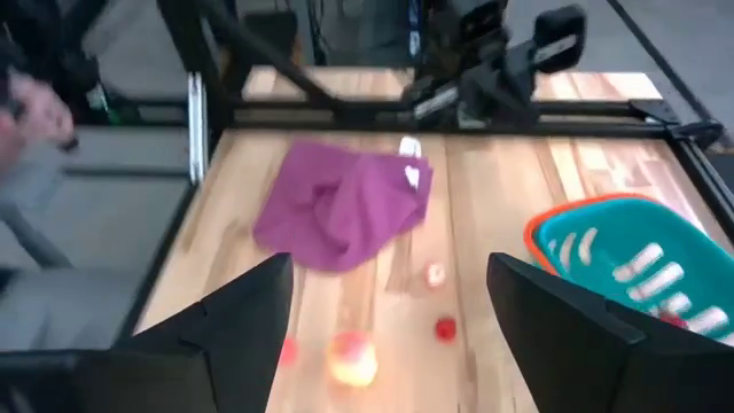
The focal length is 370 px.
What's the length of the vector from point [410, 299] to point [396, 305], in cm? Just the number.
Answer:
1.8
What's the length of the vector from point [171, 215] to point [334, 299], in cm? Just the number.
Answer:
27.9
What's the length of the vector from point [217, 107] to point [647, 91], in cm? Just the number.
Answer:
75.9
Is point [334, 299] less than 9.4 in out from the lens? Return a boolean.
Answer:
False
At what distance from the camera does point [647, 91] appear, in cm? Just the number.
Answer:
66.8
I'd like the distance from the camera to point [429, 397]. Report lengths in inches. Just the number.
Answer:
14.8
